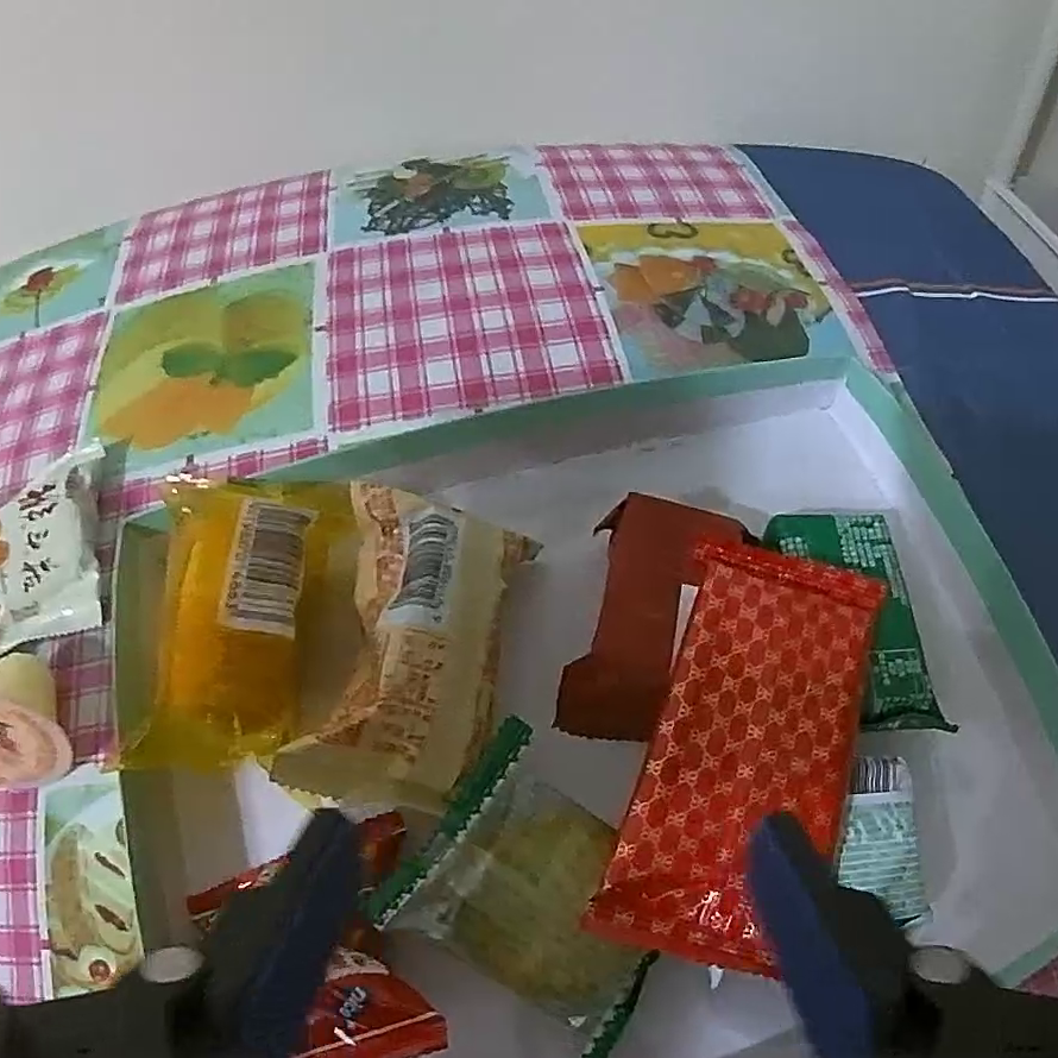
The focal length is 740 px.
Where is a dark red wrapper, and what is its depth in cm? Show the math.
Pixel: (636, 608)
Edge pixels: (560, 730), (705, 509)
Size in pixels = √((705 - 560)² + (730 - 509)²) = 264 px
Real size ≈ 8.6 cm
Depth = focal length × real size / size in pixels = 740 × 8.6 / 264 = 24.1 cm
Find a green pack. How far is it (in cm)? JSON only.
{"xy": [885, 598], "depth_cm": 22.0}
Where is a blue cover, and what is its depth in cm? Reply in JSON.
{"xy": [987, 263], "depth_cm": 36.6}
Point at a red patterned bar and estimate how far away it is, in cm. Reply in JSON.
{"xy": [742, 740], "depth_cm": 18.8}
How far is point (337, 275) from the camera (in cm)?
32.2
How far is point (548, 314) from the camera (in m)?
0.310
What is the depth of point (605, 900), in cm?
17.2
